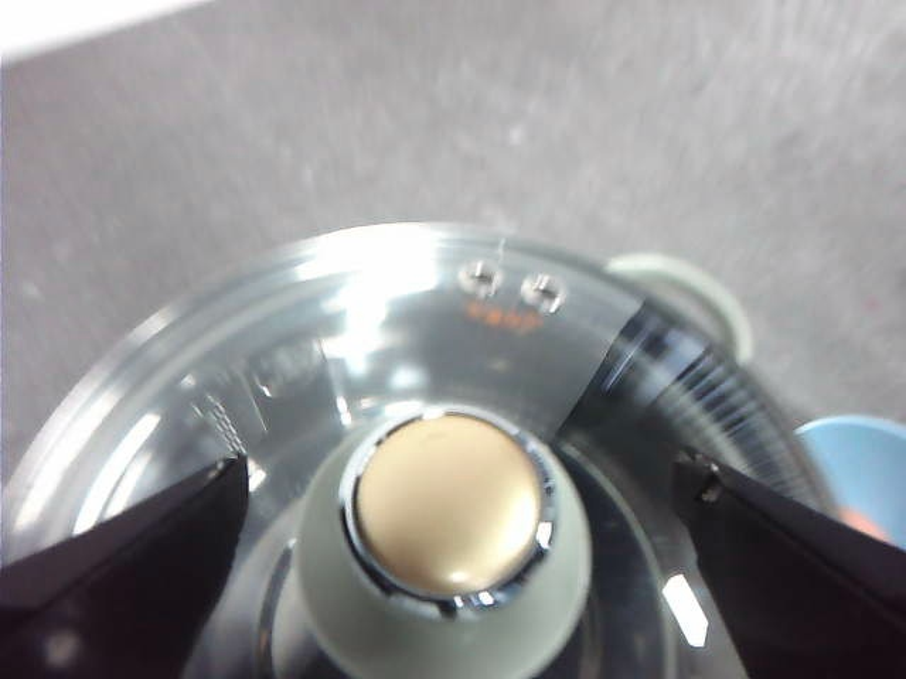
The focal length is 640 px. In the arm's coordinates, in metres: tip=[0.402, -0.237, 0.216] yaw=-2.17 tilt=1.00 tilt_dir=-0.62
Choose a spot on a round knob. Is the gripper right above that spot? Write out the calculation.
Round knob: pixel (448, 494)
Spot straight below the gripper: (462, 477)
Gap right in the image ≈ -0.004 m
Gap up in the image ≈ -0.004 m
Image right, in the arm's axes = (cos(yaw), sin(yaw)) = (cos(-2.17), sin(-2.17)) = (-0.564, -0.826)
Image up, in the arm's axes = (-sin(yaw), cos(yaw)) = (0.826, -0.564)
Move = gap right · image right + gap up · image up = -0.004 · (-0.564, -0.826) + (-0.004) · (0.826, -0.564) = (-0.001, 0.006) m
New position = tip + move = (0.402, -0.237) + (-0.001, 0.006) = (0.401, -0.231) m
Length of the move = √((-0.001)² + 0.006²) = 0.006 m
Lined up (within 0.02 m)? 0.006 < 0.02, so yes
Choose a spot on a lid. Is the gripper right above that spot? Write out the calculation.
Lid: pixel (360, 328)
Spot straight below the gripper: (462, 477)
Gap right in the image ≈ -0.036 m
Gap up in the image ≈ 0.089 m
Image right, in the arm's axes = (cos(yaw), sin(yaw)) = (cos(-2.17), sin(-2.17)) = (-0.564, -0.826)
Image up, in the arm's axes = (-sin(yaw), cos(yaw)) = (0.826, -0.564)
Move = gap right · image right + gap up · image up = -0.036 · (-0.564, -0.826) + 0.089 · (0.826, -0.564) = (0.094, -0.020) m
New position = tip + move = (0.402, -0.237) + (0.094, -0.020) = (0.496, -0.257) m
Length of the move = √(0.094² + (-0.020)²) = 0.096 m
Lined up (within 0.02 m)? 0.096 ≥ 0.02, so no
